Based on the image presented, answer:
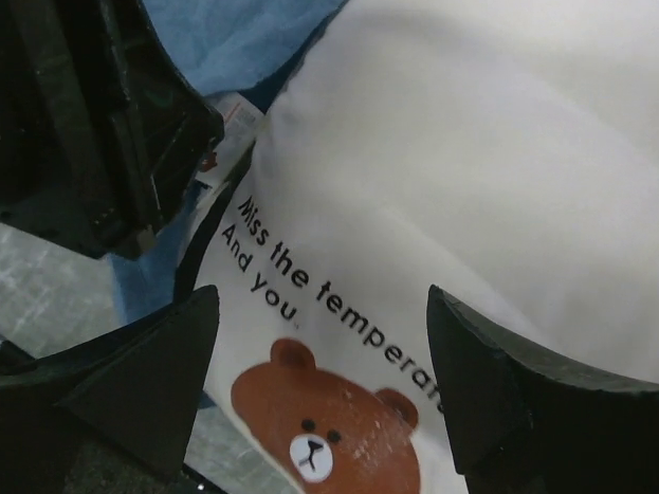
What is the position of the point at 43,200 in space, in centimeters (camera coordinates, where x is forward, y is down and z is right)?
(10.9, -1.2, -7.5)

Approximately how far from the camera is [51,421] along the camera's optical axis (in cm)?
6.4

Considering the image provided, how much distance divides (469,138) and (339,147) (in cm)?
5.2

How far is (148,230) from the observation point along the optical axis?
136mm

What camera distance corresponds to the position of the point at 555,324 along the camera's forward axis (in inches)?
6.06

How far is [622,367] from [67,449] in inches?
6.80

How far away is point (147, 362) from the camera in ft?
0.309

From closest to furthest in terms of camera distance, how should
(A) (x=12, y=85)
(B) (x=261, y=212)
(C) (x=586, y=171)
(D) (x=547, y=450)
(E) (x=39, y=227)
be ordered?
1. (D) (x=547, y=450)
2. (A) (x=12, y=85)
3. (E) (x=39, y=227)
4. (C) (x=586, y=171)
5. (B) (x=261, y=212)

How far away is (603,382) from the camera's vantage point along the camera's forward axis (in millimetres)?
67

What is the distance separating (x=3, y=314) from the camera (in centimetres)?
37.4

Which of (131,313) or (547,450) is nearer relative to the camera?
(547,450)

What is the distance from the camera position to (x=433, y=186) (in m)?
0.163

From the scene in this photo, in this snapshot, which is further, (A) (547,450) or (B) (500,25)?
(B) (500,25)

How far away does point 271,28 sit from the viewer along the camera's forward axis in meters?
0.204

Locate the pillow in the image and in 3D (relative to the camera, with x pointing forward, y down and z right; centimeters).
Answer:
(475, 153), at (16.0, -3.6, 5.7)

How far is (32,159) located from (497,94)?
0.153 metres

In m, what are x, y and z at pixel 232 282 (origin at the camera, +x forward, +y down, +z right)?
(0.193, 0.017, -0.045)

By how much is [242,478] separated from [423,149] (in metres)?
0.274
